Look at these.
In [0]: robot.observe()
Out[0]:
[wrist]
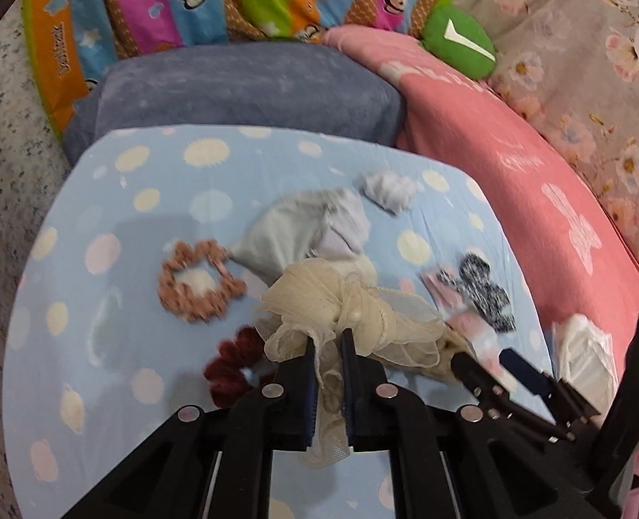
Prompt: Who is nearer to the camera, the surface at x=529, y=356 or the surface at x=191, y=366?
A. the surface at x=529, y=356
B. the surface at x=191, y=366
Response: B.

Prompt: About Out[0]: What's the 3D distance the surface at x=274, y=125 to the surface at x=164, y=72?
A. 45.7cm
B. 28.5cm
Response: B.

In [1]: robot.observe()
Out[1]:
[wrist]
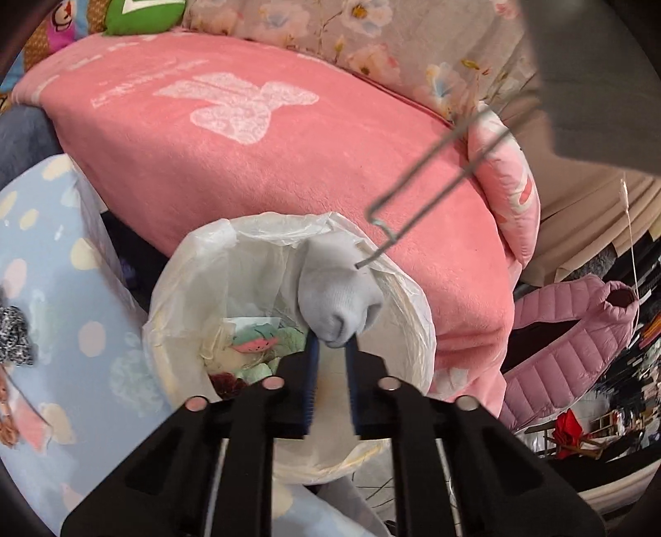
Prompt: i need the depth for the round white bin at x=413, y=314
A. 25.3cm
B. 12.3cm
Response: A.

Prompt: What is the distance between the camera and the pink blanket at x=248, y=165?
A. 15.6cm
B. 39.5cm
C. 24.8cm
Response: C.

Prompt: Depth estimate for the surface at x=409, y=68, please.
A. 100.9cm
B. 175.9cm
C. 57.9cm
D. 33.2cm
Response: C.

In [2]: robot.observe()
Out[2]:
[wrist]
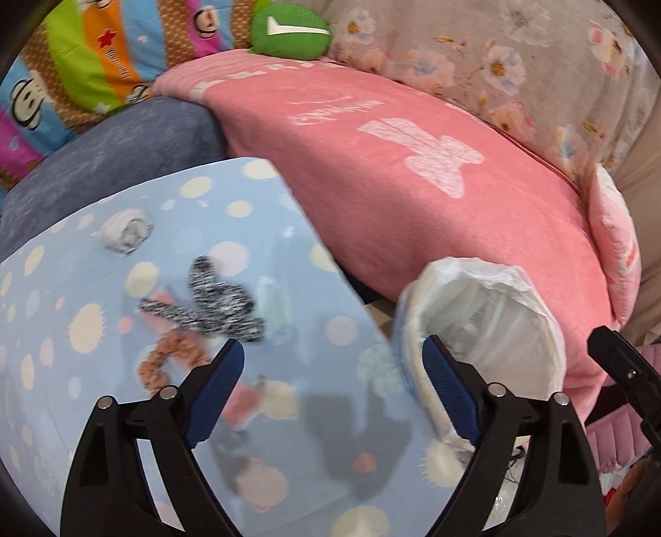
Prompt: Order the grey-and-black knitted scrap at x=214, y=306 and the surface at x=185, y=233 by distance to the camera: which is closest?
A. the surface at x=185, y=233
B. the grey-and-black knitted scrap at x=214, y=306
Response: B.

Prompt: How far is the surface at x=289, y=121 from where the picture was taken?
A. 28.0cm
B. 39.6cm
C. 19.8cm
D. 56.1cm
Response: B.

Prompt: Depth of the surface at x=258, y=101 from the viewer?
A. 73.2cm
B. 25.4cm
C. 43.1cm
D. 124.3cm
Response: C.

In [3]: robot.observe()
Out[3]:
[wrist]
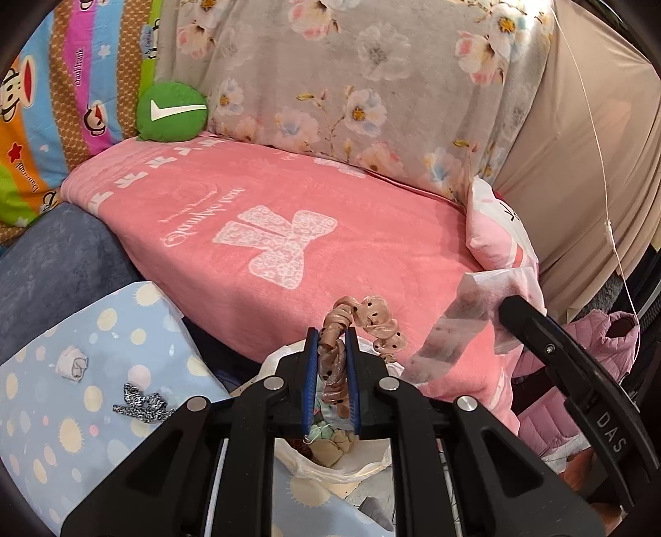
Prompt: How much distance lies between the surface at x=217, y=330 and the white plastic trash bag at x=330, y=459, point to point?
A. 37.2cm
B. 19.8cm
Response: A.

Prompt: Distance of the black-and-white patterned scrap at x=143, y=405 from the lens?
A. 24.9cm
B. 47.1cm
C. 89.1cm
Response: A.

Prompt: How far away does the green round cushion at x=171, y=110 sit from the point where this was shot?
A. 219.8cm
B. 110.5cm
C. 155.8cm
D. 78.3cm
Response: D.

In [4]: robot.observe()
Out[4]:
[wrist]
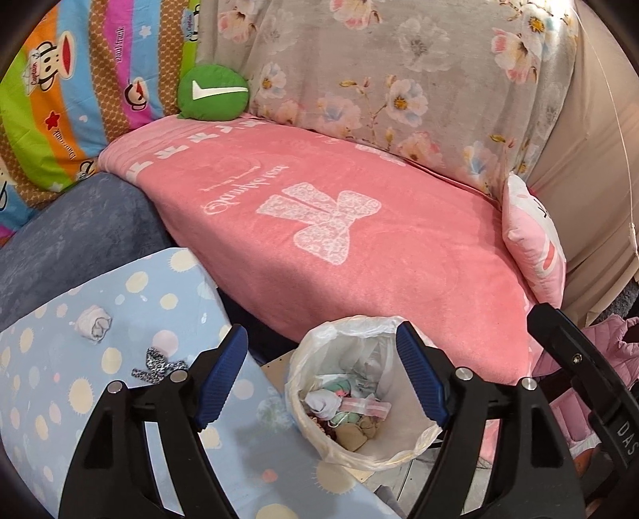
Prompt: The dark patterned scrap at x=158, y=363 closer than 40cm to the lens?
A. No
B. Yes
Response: B.

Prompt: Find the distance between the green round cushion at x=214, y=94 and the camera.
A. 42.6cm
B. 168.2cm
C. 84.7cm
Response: C.

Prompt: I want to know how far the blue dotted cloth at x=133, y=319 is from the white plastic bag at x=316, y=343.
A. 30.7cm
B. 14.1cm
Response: A.

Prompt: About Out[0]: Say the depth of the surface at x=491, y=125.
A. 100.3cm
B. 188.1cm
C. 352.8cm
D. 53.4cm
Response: D.

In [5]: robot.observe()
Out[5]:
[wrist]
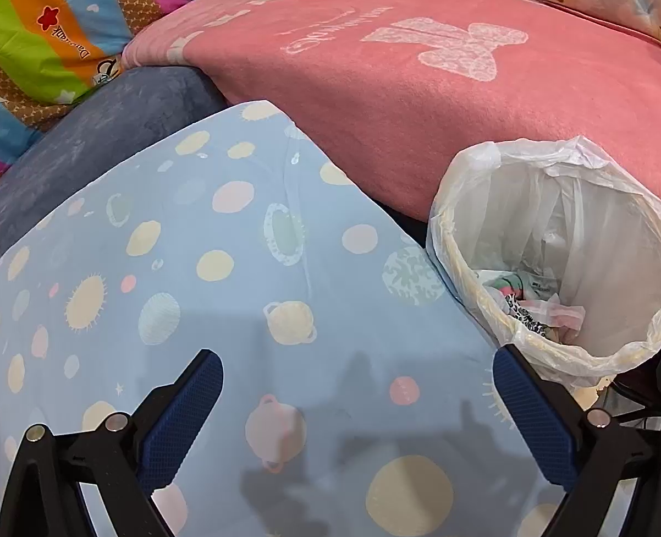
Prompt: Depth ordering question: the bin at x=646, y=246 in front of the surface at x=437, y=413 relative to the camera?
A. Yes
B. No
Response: B.

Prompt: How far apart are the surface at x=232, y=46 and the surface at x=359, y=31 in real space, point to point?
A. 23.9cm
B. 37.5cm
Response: A.

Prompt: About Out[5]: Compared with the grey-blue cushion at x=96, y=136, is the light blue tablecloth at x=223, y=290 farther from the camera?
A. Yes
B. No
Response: B.

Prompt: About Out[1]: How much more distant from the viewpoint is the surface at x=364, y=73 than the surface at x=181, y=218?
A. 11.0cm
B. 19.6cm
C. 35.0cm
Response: C.

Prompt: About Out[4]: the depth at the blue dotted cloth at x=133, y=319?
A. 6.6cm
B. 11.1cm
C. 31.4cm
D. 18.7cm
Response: C.

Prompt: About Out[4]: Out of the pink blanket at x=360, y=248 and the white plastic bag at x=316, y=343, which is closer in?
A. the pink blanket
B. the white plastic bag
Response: B.

